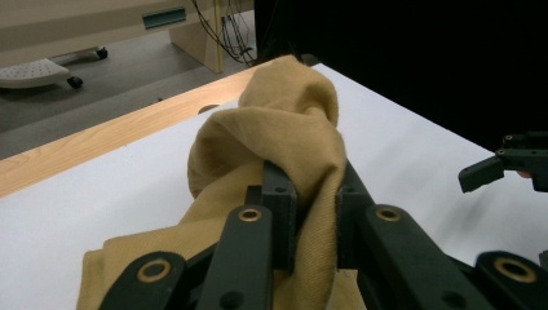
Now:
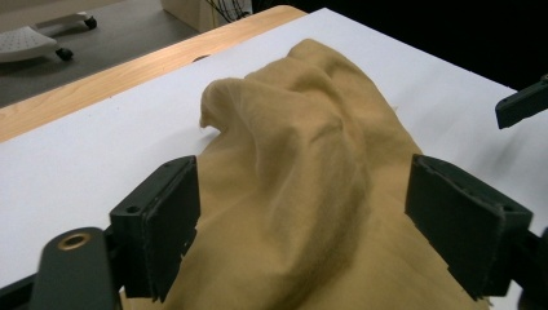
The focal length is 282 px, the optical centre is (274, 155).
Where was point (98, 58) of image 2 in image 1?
[107, 87]
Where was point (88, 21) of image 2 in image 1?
[100, 51]
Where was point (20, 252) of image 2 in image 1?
[41, 292]
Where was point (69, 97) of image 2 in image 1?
[87, 142]
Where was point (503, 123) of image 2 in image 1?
[465, 188]
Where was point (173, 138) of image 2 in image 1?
[180, 187]
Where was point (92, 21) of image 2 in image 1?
[103, 51]
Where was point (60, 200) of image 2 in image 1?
[78, 243]
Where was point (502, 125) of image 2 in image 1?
[465, 190]
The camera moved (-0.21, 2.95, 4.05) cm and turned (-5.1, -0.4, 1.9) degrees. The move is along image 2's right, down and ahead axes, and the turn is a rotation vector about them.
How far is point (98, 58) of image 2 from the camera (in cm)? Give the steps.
In image 1: (107, 87)
Lens distortion: small
Without the rotation = (107, 87) rotated by (5.1, 0.4, -1.9) degrees = (103, 66)
Shift in y = 66 - 58 = 8 px, too small to triangulate
Depth by eye: about 147.2 cm
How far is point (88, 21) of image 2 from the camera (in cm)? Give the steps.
In image 1: (100, 51)
Lens distortion: small
Without the rotation = (100, 51) rotated by (5.1, 0.4, -1.9) degrees = (92, 28)
Shift in y = 28 - 21 = 7 px, too small to triangulate
Depth by eye: about 164.2 cm
